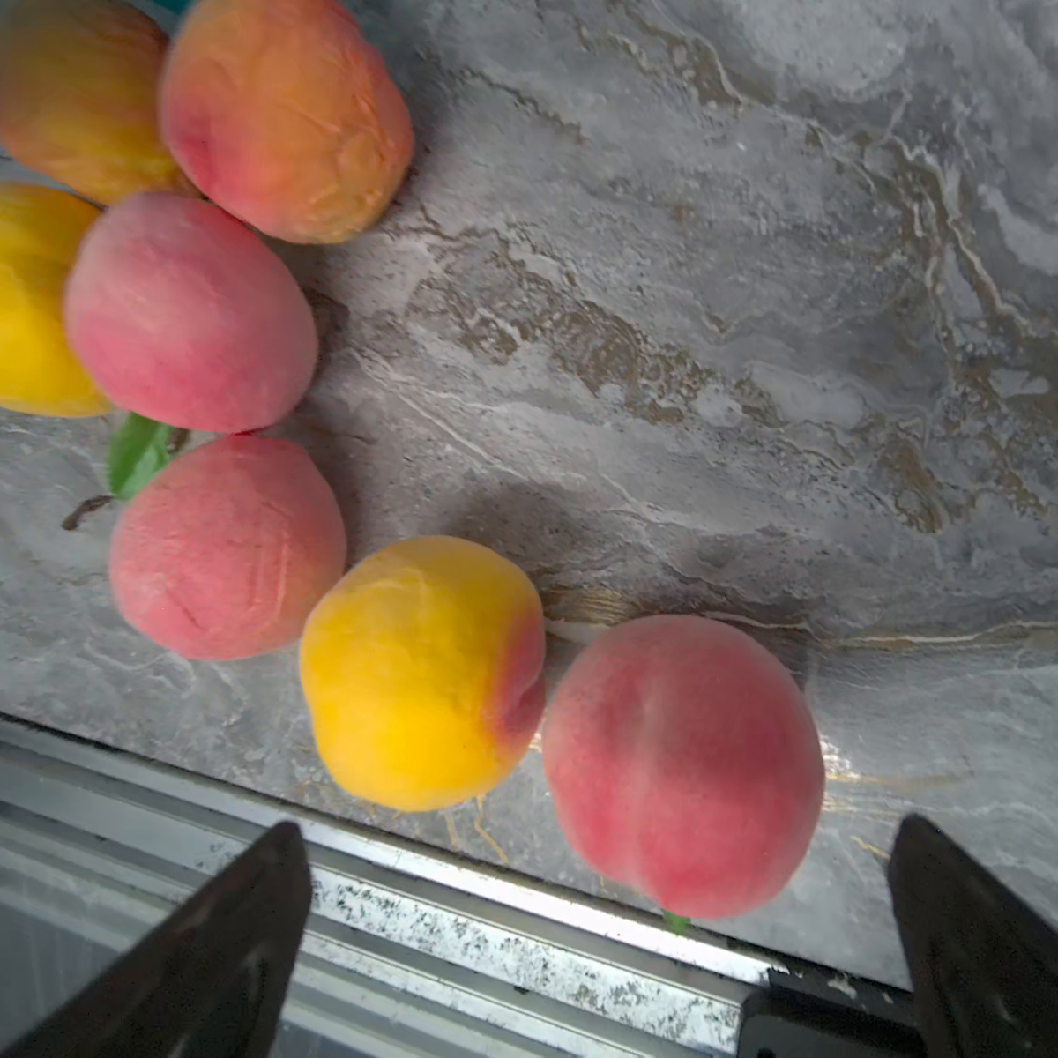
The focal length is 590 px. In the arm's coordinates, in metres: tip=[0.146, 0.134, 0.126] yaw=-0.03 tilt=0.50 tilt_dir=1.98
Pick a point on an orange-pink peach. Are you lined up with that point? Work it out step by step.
Orange-pink peach: at (288, 134)
Spot straight below the gripper: (657, 735)
Offset right in the picture ~ -0.117 m
Offset up in the picture ~ 0.159 m
Picture right, in the arm's axes = (cos(yaw), sin(yaw)) = (cos(-0.03), sin(-0.03)) = (1.000, -0.030)
Picture up, in the arm's axes = (-sin(yaw), cos(yaw)) = (0.030, 1.000)
Move = offset right * picture right + offset up * picture up = -0.117 * (1.000, -0.030) + 0.159 * (0.030, 1.000) = (-0.112, 0.163) m
Target = tip + move = (0.146, 0.134) + (-0.112, 0.163) = (0.034, 0.297) m
Distance to move = sqrt((-0.112)**2 + 0.163**2) = 0.198 m
Lined up (within 0.02 m)? 0.198 >= 0.02, so no
